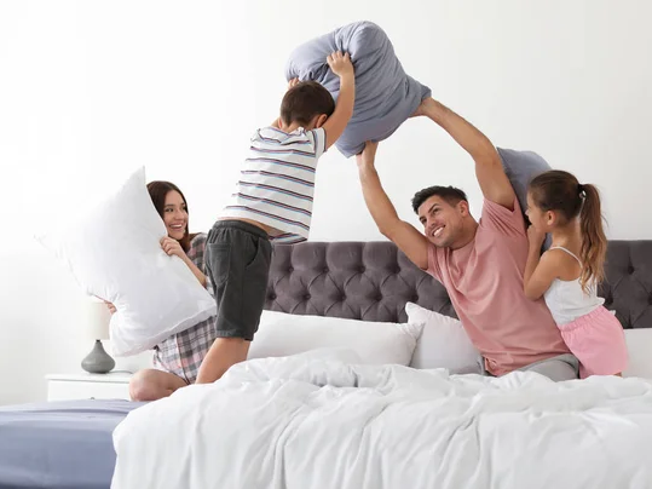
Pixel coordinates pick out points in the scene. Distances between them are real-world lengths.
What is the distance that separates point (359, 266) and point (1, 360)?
2.15 m

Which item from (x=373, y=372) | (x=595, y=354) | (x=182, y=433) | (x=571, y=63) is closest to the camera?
(x=182, y=433)

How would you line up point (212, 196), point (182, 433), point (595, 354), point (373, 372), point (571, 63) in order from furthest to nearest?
1. point (212, 196)
2. point (571, 63)
3. point (595, 354)
4. point (373, 372)
5. point (182, 433)

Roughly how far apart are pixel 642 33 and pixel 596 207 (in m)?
1.07

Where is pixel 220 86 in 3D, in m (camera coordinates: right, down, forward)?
(-0.52, -0.79, 4.34)

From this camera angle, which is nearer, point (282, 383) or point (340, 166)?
point (282, 383)

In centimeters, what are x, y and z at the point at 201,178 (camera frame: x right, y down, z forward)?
(-62, -33, 435)

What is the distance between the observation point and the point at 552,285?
2.85 meters

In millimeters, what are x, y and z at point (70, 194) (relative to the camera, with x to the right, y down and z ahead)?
(-1355, -266, 4616)

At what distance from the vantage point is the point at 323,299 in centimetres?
380

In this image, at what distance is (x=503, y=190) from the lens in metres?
3.10

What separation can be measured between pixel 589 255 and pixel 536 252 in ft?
0.65

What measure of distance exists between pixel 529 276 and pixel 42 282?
2.76m

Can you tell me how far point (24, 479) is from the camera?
207 centimetres

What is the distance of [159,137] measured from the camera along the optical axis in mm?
4462

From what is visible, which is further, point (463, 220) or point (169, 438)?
point (463, 220)

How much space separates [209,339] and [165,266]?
31 cm

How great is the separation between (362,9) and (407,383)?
2.35m

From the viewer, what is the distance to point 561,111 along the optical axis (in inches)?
144

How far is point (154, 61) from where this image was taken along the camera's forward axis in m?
4.50

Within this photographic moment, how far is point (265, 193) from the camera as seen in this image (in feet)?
8.81

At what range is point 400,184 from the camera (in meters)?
3.90
